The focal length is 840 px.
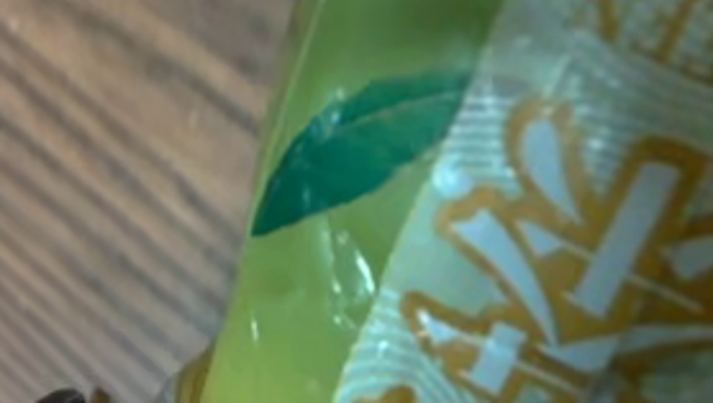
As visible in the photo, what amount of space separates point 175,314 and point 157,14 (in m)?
0.044

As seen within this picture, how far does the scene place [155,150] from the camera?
12.1cm

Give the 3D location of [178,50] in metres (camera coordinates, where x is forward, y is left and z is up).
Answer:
(0.117, 0.025, 0.021)

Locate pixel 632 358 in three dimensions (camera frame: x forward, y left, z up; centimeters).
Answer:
(5.6, -1.9, -1.0)

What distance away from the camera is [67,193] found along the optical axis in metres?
0.129

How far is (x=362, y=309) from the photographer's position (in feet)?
0.210

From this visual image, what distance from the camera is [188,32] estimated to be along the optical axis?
11.5cm

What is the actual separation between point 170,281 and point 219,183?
18mm

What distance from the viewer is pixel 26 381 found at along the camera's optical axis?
5.49 inches

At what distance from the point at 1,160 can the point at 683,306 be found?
110 mm

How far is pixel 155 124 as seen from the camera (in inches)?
4.74

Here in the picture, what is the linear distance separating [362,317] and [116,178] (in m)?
0.072

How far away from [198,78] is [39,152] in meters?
0.031

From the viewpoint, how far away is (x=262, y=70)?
0.113 m

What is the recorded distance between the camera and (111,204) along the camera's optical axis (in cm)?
12.6

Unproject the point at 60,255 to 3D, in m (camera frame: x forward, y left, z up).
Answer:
(0.132, 0.045, -0.008)

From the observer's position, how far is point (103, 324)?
0.131 meters
